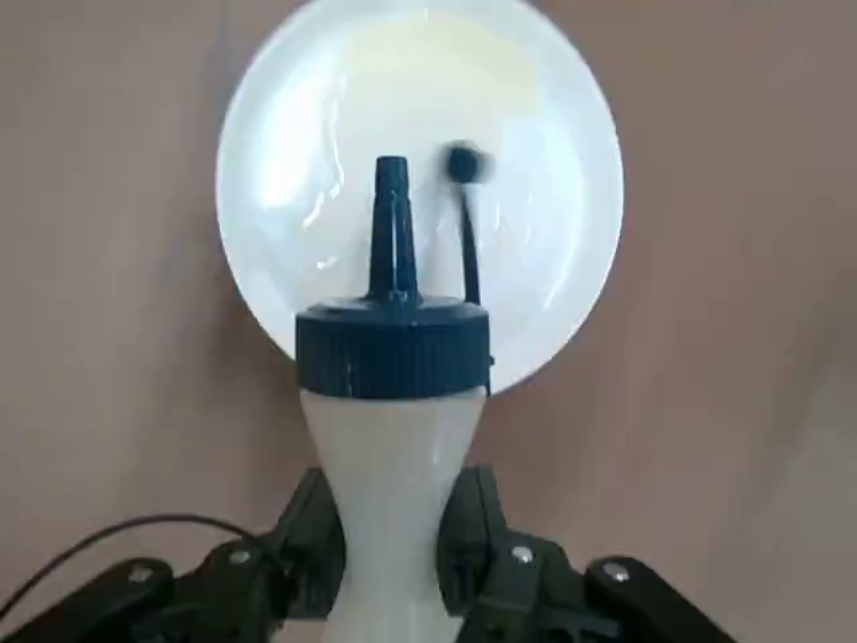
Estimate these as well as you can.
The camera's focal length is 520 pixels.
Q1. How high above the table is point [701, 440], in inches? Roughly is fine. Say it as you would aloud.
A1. Zero inches.

